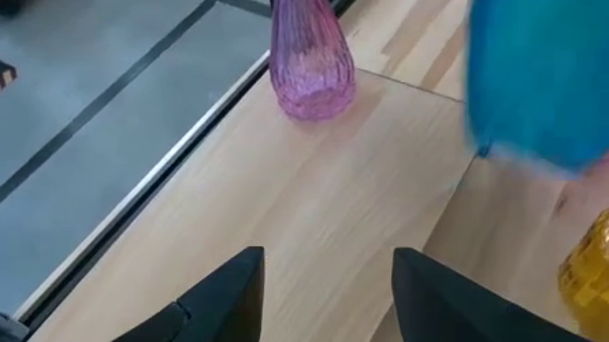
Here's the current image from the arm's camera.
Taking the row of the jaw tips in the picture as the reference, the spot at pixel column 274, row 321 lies below it.
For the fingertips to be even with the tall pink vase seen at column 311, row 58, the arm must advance 24 cm.
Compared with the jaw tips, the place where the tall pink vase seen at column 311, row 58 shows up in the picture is higher.
